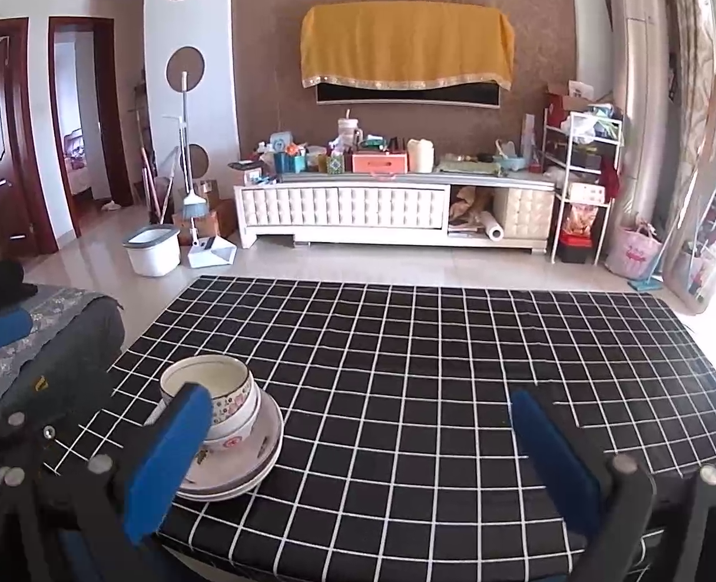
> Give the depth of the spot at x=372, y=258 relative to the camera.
1861 mm
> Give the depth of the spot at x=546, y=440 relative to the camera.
88 mm
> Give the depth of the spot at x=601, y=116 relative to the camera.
1359 mm
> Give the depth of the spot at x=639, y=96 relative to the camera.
1276 mm
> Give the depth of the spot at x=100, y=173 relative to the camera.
3091 mm
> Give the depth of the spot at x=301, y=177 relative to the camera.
1787 mm
